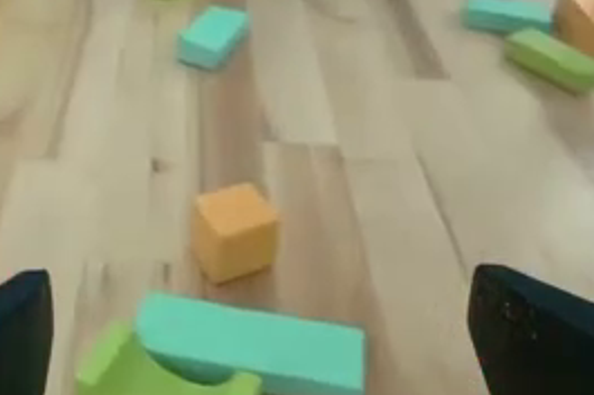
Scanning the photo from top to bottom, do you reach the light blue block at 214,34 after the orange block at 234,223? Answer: no
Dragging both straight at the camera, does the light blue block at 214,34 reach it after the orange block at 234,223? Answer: yes
